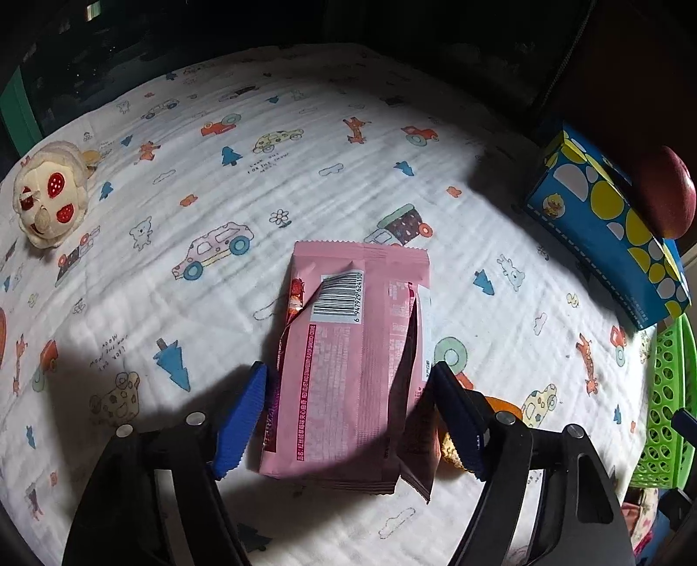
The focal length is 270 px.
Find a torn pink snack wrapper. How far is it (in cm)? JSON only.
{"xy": [352, 419], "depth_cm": 9.8}
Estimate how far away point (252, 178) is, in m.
0.173
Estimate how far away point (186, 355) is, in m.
0.117
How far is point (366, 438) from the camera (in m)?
0.095
